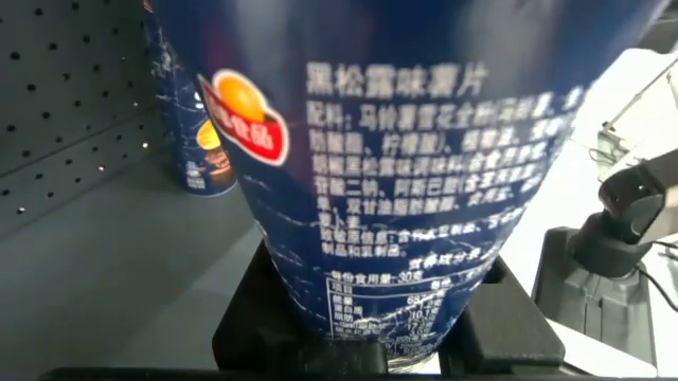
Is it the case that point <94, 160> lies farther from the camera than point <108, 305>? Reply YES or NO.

YES.

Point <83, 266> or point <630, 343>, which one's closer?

Point <83, 266> is closer to the camera.

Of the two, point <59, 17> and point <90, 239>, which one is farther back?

That would be point <90, 239>.

